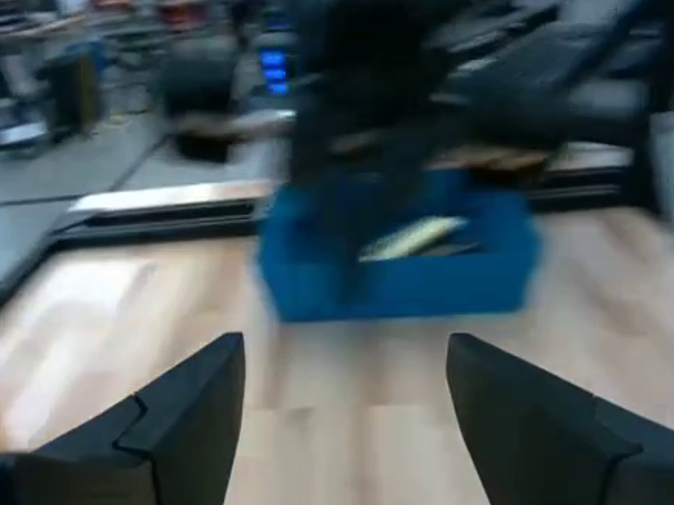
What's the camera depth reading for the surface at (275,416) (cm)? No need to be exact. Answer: Approx. 37 centimetres.
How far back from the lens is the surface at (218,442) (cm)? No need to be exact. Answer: Approx. 8 centimetres.
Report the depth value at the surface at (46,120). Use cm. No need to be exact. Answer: Approx. 390 centimetres.
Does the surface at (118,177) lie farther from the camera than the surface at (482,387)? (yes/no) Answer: Yes.
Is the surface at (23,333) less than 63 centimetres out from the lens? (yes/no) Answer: Yes.
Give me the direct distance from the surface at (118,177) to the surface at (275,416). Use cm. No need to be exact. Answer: Approx. 316 centimetres.
